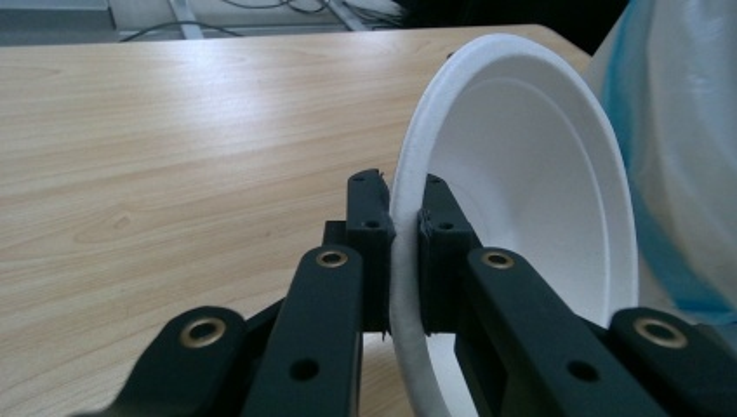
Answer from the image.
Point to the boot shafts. not in view
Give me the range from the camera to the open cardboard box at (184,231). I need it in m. not in view
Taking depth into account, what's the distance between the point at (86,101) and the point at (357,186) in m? 0.270
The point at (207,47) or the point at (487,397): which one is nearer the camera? point at (487,397)
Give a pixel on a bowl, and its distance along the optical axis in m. (531,190), 0.192 meters
